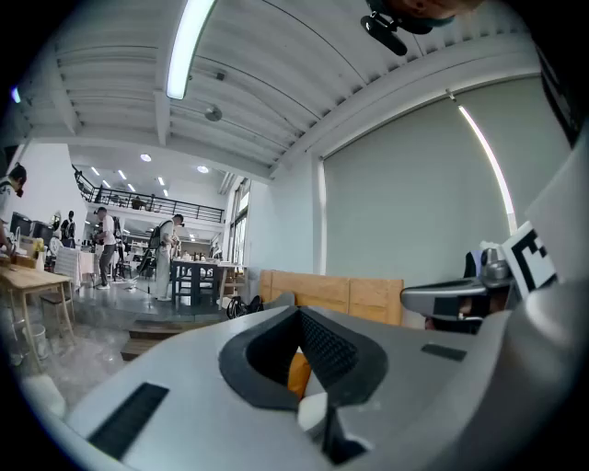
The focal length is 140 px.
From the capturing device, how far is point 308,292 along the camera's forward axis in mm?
1388

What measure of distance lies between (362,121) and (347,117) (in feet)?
0.576

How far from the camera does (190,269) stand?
2088mm

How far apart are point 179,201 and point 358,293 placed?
6.796 m

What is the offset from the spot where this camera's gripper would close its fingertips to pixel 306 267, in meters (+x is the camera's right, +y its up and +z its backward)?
(0.103, -0.300, -1.414)

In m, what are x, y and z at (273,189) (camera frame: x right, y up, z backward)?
(-0.429, 0.848, -2.467)

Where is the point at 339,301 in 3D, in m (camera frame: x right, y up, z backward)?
(0.363, -0.567, -1.103)

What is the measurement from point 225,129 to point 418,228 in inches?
100.61

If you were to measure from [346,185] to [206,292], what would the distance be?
3013 mm

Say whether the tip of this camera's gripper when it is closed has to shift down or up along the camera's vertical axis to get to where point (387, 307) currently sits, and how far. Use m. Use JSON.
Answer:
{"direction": "down", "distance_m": 0.450}

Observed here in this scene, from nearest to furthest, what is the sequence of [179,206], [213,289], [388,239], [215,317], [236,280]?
1. [388,239]
2. [215,317]
3. [213,289]
4. [236,280]
5. [179,206]

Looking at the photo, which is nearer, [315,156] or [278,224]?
[315,156]

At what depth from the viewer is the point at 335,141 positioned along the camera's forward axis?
5.062 feet

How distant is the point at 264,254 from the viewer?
2.411 metres

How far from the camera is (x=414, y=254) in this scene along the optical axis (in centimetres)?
87.7

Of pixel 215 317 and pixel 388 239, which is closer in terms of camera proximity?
pixel 388 239

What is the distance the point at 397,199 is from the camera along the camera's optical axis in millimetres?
1028

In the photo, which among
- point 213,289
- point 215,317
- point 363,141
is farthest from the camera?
point 213,289

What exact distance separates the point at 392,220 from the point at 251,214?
2.941 meters

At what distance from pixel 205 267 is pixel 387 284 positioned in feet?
8.785

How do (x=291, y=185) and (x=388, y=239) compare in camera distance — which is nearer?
(x=388, y=239)

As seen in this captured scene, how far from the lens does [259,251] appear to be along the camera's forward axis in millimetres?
2581

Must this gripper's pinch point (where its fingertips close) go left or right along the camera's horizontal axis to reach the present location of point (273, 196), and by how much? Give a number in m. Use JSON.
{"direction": "left", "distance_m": 0.428}

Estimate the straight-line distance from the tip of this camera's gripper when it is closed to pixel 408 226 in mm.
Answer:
1219

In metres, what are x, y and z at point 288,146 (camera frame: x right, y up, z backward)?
(-0.137, 1.437, -2.006)

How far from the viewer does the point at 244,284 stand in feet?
7.316

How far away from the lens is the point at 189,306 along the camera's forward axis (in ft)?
6.035
